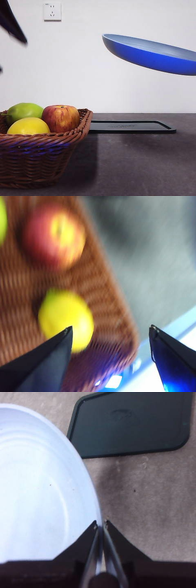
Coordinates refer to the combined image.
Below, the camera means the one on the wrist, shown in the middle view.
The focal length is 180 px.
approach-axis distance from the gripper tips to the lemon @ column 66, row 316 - 8.6 centimeters
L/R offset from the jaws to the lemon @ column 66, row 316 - left 5.5 centimeters
